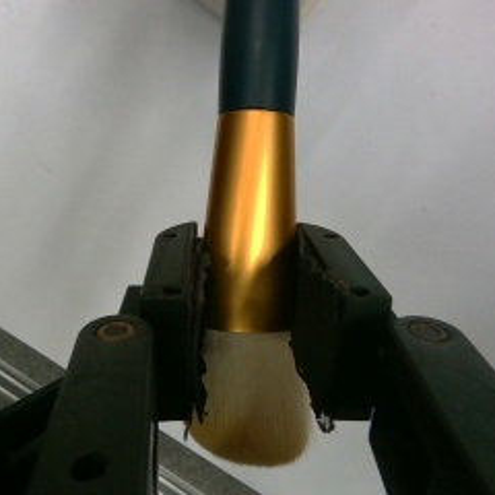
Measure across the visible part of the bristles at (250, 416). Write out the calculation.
Real size ≈ 2.7 cm
Edge pixels: (250, 333), (250, 465)
Size in pixels = 465 - 333 = 132 px
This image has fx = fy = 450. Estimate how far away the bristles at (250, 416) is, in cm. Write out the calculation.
Depth = focal length * real size / size in pixels = 450 * 2.7 / 132 = 9.2 cm
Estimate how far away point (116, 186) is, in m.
0.28
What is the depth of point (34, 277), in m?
0.30
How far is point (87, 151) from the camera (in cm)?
27.4
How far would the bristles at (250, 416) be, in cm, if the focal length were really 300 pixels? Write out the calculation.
Depth = focal length * real size / size in pixels = 300 * 2.7 / 132 = 6.1 cm
